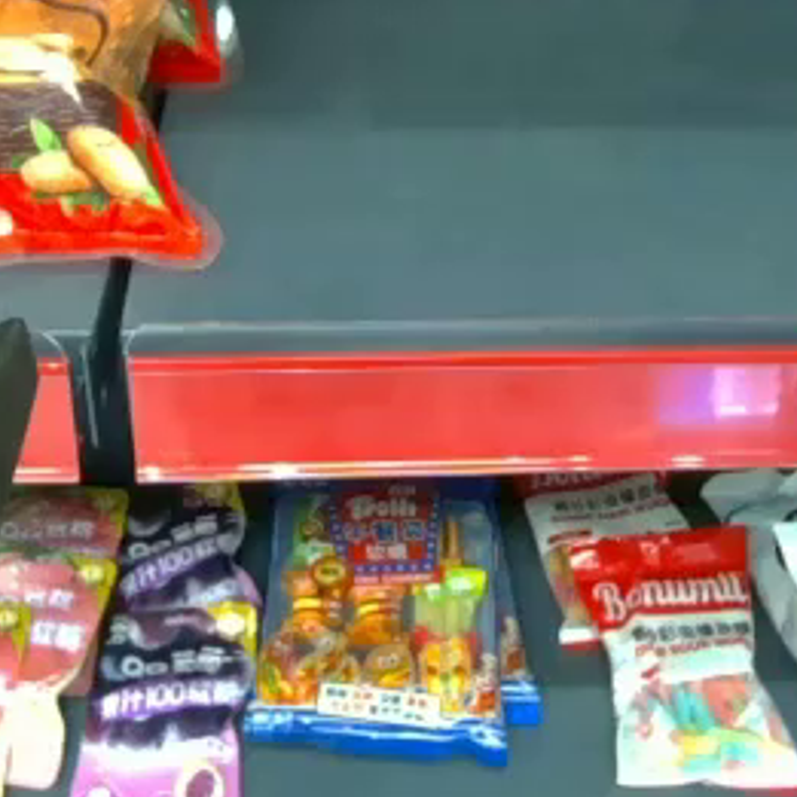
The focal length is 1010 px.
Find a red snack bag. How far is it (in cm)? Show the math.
Location: (664, 581)
Edges: (659, 535), (716, 782)
Span in pixels = √((716 − 659)² + (782 − 535)²) = 253 px
Actual span ≈ 15.5 cm
Depth = focal length × actual span / span in pixels = 1010 × 15.5 / 253 = 61.9 cm
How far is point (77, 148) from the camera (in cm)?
31.3
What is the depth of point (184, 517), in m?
0.70
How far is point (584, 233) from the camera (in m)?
0.34
